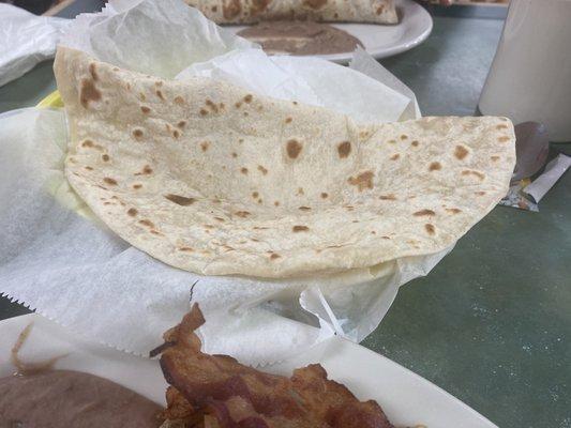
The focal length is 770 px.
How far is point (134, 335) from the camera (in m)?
0.396
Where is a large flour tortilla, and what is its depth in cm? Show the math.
Position in the image: (270, 173)
Opposite edges: (71, 148), (495, 202)
Apparent size = √((495 − 71)² + (202 − 148)²) = 427 px
True size ≈ 27.0 cm
Depth = focal length × true size / apparent size = 770 × 27.0 / 427 = 48.7 cm
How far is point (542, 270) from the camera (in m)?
0.493
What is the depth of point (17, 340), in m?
0.389
